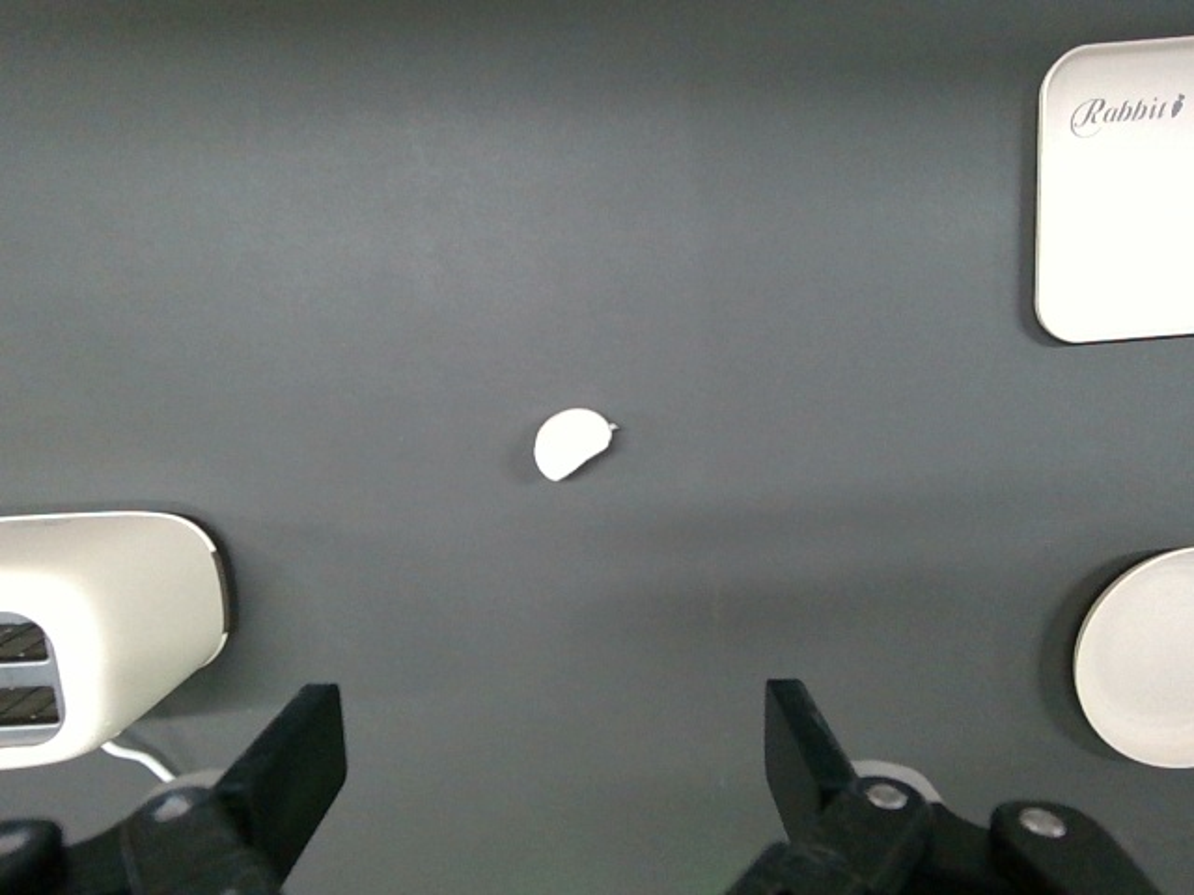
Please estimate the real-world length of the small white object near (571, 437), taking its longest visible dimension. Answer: 0.064 meters
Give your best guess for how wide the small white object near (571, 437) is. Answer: 0.043 meters
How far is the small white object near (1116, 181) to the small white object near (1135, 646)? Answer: 0.387 meters
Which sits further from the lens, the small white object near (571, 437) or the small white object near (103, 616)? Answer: The small white object near (571, 437)
